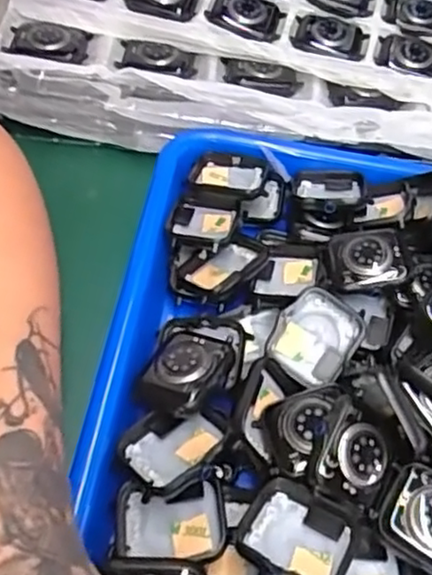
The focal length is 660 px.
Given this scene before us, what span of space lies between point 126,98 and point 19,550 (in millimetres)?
268

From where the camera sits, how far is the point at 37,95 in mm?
390

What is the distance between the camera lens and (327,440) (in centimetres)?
28.2

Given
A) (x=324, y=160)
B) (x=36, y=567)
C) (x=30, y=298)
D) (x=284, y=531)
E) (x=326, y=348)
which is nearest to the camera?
(x=36, y=567)

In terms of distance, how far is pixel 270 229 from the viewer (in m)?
0.365

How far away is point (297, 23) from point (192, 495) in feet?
0.960

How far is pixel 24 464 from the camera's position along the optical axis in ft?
0.665

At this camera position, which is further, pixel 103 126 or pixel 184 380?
pixel 103 126

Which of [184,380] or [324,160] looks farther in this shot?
[324,160]

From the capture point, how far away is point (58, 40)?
0.398 m

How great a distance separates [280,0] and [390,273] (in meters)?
0.211

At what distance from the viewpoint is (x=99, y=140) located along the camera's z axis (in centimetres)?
40.4

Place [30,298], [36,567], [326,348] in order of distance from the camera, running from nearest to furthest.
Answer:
[36,567] → [30,298] → [326,348]

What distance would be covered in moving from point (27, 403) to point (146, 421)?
0.309ft

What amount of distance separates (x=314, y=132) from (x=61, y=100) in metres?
0.151

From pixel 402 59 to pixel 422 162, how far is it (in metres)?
0.068

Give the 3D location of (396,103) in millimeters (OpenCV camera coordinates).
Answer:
(110, -112, 386)

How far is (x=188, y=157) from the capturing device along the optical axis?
37.5cm

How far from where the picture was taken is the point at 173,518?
29.0 cm

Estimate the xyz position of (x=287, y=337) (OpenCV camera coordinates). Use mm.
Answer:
(35, 24, 326)

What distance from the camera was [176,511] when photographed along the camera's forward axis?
0.291 metres

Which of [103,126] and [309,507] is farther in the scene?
[103,126]

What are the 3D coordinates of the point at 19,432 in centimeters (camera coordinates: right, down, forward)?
(-5.8, 4.2, 20.9)
